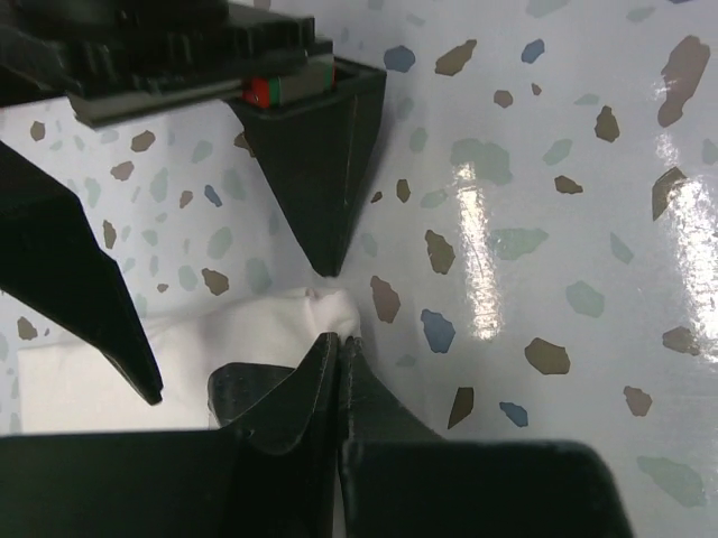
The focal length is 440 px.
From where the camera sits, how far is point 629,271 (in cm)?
15.0

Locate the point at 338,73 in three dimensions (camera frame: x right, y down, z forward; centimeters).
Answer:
(-1.0, -7.3, 15.9)

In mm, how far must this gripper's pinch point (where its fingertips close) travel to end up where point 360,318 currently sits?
44

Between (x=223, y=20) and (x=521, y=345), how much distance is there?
0.145 meters

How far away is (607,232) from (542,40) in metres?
0.080

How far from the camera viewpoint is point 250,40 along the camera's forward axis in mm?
118

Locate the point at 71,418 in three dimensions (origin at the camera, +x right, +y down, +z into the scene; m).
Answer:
(-0.175, 0.087, 0.257)

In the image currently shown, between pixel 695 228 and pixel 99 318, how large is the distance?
0.182 meters

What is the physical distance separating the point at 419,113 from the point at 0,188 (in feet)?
0.487

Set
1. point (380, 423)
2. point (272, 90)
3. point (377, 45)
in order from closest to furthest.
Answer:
point (380, 423) < point (272, 90) < point (377, 45)

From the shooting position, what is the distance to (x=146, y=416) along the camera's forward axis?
0.752ft

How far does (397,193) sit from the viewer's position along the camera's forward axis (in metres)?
0.189

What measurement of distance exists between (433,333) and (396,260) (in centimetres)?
3.4

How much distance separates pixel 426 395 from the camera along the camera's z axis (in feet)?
0.579

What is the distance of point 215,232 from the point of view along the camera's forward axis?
0.231 m

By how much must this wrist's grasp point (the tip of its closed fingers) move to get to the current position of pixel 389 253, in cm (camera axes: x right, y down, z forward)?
(1.8, -3.2, 4.0)

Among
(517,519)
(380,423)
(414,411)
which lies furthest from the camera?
(414,411)

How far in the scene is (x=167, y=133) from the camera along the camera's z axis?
25.3 centimetres

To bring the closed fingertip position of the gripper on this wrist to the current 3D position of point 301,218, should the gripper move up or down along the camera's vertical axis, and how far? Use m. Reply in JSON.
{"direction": "up", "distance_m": 0.048}

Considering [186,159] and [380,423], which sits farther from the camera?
[186,159]

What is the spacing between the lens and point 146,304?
0.815 ft

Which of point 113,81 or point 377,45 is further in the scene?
point 377,45

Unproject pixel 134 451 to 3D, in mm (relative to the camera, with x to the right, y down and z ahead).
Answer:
(-18, 13, 33)

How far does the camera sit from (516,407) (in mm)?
162

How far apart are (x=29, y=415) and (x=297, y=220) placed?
0.236 metres

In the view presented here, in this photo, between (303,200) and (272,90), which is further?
(303,200)

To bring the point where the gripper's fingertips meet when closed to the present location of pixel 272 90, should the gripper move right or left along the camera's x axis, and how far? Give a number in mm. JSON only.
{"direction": "left", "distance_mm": 19}
